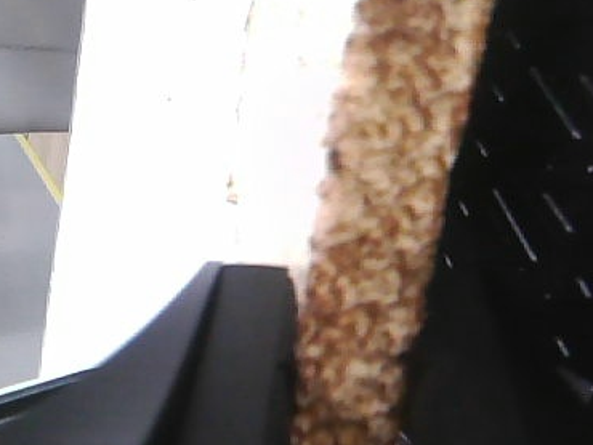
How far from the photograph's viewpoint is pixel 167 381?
3.37 inches

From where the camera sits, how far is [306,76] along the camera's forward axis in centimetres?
11.3

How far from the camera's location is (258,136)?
0.150m

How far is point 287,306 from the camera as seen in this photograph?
0.336ft

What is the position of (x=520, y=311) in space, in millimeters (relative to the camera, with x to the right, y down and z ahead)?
(29, 11, 101)

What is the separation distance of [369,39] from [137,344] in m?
0.044

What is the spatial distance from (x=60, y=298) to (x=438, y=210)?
0.530 metres

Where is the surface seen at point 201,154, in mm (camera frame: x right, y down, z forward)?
(-47, -34, 395)

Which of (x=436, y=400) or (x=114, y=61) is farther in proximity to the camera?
(x=114, y=61)

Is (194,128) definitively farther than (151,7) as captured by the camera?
No

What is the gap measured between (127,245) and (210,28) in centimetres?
15.7

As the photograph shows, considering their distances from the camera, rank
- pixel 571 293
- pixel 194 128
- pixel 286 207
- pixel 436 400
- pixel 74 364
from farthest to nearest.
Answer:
1. pixel 74 364
2. pixel 194 128
3. pixel 571 293
4. pixel 286 207
5. pixel 436 400

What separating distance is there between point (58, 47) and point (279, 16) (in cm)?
115.5

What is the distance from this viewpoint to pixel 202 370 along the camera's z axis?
0.093 metres

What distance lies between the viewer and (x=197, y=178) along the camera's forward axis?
0.397 meters

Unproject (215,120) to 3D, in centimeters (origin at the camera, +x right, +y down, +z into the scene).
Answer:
(-3.9, -4.9, 38.0)

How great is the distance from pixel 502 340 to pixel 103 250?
44.3 centimetres

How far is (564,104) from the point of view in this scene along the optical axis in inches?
5.71

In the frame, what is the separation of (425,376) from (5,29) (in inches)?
47.99

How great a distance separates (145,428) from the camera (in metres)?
0.079

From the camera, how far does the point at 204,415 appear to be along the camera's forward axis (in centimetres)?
8.6

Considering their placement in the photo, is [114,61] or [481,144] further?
[114,61]

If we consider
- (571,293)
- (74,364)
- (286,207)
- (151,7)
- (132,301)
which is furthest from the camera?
(74,364)
